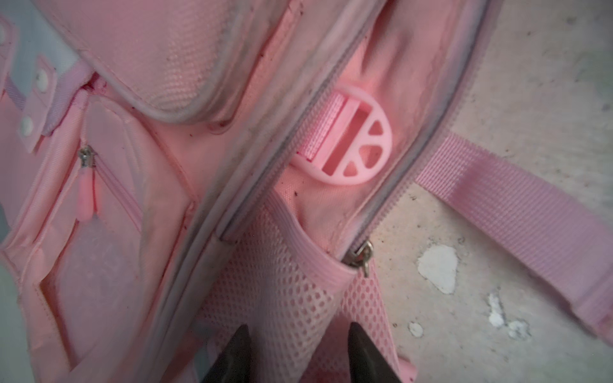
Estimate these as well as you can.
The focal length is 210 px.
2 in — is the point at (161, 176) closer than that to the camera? Nope.
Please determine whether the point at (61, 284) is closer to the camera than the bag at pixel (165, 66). Nope.
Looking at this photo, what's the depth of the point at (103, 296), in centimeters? 13.5 cm.
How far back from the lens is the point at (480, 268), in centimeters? 10.1 cm.
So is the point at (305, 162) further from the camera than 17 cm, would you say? Nope.
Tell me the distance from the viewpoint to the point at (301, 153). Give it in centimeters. 7.8 cm.
